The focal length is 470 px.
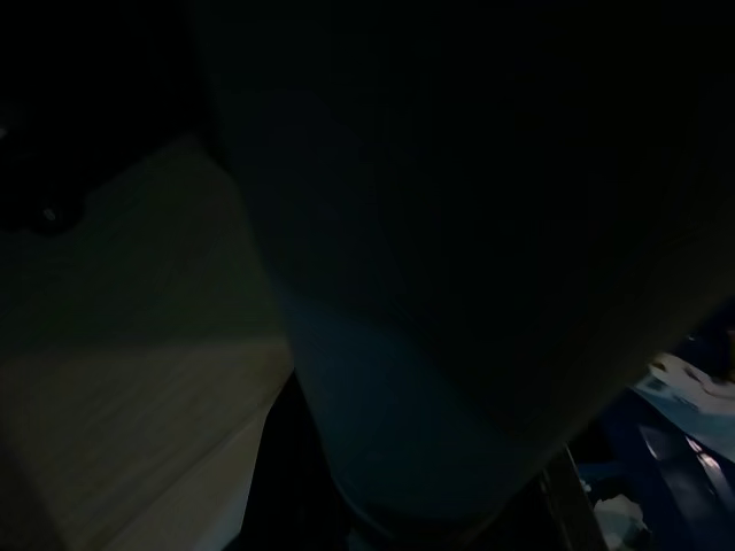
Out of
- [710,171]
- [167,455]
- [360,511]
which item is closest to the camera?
[710,171]

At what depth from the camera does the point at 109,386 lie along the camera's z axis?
0.91 metres

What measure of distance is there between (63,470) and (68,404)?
0.13 meters

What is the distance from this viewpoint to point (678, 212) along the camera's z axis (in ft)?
0.13

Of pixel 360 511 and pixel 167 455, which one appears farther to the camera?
pixel 167 455

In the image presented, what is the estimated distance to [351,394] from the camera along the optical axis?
0.06m

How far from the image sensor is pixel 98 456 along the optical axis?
32.27 inches

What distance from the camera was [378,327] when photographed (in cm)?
4.8

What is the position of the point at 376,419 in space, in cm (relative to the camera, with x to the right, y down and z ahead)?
(0.1, 1.7, 5.5)

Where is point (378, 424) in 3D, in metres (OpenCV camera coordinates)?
(0.001, 0.018, 0.055)

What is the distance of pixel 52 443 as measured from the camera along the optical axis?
2.793 feet

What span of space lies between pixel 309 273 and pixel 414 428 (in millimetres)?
22

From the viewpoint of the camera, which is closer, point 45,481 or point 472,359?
point 472,359

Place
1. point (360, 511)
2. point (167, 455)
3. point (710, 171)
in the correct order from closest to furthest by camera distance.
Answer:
point (710, 171) < point (360, 511) < point (167, 455)

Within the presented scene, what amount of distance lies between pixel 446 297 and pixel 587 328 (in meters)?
0.01

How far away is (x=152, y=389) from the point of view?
0.89 metres

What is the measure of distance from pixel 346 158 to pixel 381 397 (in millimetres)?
27

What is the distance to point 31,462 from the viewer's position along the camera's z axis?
834 millimetres

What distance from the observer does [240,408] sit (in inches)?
32.68

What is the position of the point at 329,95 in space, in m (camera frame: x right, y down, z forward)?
(-0.003, -0.015, 0.040)

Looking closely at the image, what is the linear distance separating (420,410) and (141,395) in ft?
3.17

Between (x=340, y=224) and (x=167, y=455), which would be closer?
(x=340, y=224)
